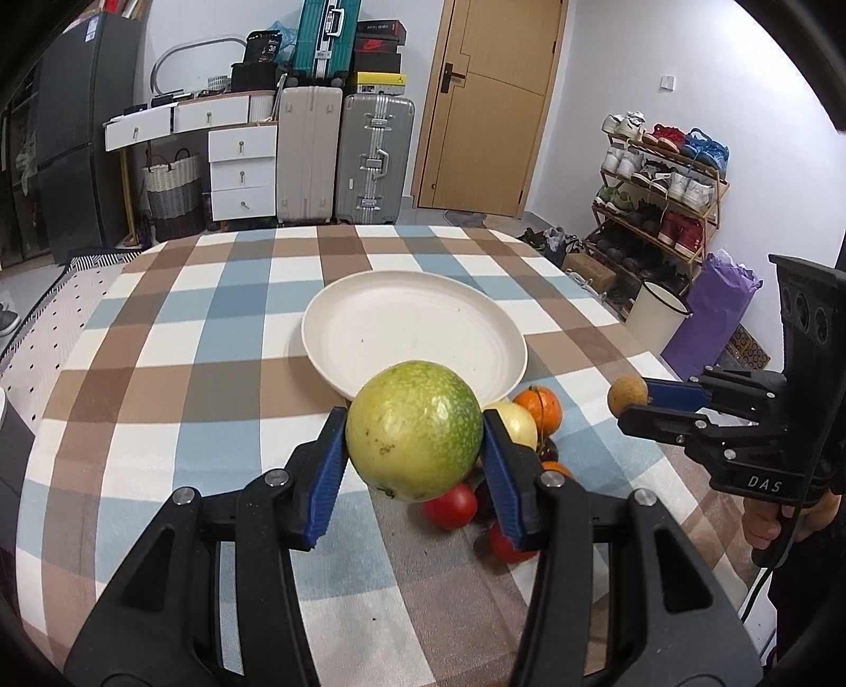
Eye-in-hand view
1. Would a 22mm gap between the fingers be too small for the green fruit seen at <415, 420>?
Yes.
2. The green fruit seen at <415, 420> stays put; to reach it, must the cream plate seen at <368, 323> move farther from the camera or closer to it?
closer
